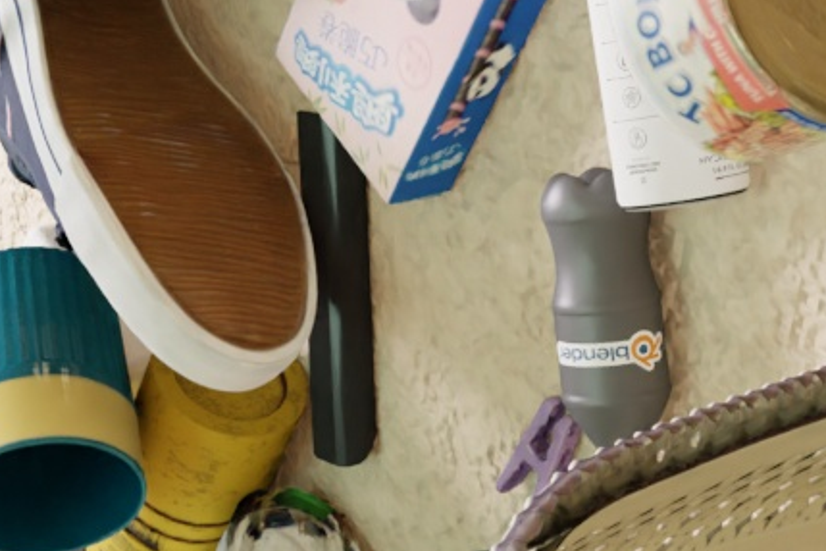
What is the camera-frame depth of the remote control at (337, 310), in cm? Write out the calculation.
Edge pixels: (328, 125), (346, 467)
Real span across the line of sight ~ 14.0 cm
Span in pixels = sqrt((346 - 328)**2 + (467 - 125)**2) = 342 px
Focal length ~ 1770 px
Distance = focal length * real span / span in pixels = 1770 * 14.0 / 342 = 72.5 cm
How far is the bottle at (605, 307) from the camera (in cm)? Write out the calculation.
Edge pixels: (592, 168), (621, 439)
Real span across the line of sight ~ 9.0 cm
Span in pixels = sqrt((621 - 592)**2 + (439 - 168)**2) = 273 px
Distance = focal length * real span / span in pixels = 1770 * 9.0 / 273 = 58.4 cm
